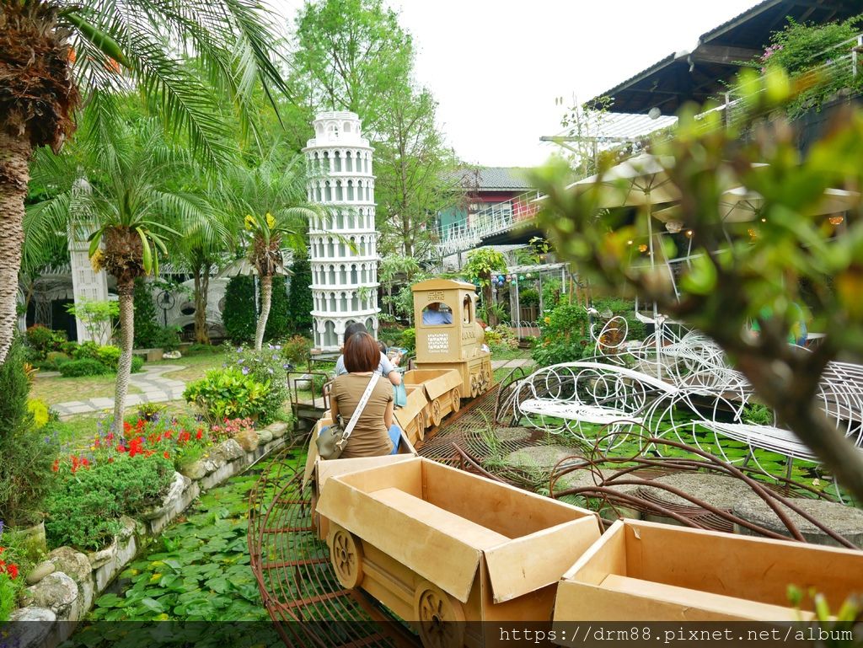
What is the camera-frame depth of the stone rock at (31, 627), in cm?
317.4
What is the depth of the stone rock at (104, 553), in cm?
404.3
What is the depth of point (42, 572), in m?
3.541
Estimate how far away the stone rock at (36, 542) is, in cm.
373.8
